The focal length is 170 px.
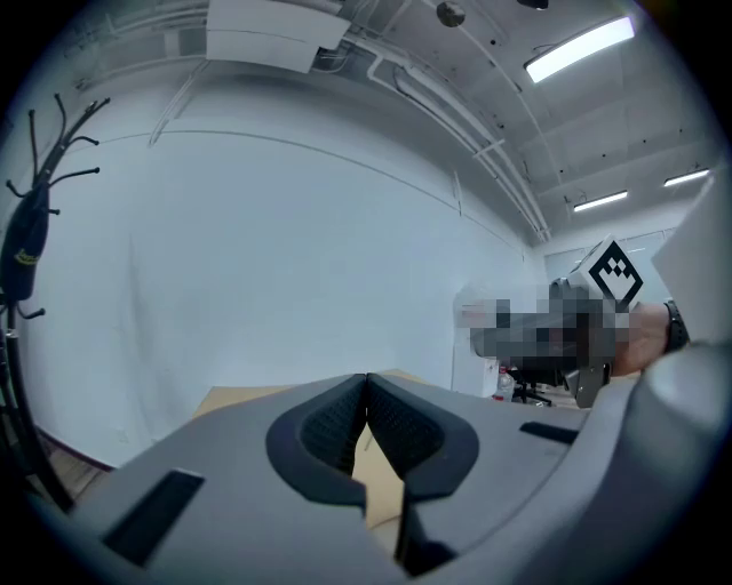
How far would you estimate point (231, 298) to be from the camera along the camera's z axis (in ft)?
2.38

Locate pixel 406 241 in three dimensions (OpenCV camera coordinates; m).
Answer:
(0.309, -0.376, 1.326)

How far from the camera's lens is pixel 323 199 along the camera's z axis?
103.1 centimetres

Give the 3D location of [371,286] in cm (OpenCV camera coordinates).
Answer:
(2.3, -1.8, 111.9)

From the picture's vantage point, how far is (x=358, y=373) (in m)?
1.00

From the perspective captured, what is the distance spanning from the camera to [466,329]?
4.643 feet

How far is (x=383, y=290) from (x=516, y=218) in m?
4.35

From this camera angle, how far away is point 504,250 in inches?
96.93

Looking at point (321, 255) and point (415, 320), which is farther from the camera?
point (415, 320)

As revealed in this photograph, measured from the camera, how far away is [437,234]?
153.9cm

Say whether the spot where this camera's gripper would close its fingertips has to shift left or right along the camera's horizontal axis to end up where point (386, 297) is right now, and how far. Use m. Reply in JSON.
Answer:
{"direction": "right", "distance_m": 0.117}

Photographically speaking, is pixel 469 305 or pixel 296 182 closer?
pixel 296 182

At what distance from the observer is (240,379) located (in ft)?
2.25

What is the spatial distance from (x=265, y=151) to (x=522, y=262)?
4.55m

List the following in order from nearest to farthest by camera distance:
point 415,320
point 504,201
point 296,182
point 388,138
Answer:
point 296,182
point 415,320
point 388,138
point 504,201

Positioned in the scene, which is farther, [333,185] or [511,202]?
[511,202]

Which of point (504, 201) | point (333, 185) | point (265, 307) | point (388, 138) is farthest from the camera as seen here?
point (504, 201)

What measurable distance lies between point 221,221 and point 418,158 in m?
1.94

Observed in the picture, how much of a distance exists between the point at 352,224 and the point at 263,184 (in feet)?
2.03

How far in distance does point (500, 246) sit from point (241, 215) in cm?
326.1

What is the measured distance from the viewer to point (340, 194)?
1.09 meters

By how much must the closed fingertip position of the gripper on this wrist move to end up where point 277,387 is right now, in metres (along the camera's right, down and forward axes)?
(-0.449, 0.432, 0.612)

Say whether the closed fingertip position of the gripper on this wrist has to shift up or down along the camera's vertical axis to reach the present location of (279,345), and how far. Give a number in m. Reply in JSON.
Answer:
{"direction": "down", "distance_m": 0.239}

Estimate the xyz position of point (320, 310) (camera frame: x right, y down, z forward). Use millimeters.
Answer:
(-261, 119, 941)

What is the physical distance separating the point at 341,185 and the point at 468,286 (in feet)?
4.37

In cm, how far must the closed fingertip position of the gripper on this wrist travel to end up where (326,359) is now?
90.9

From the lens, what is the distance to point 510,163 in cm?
163.2
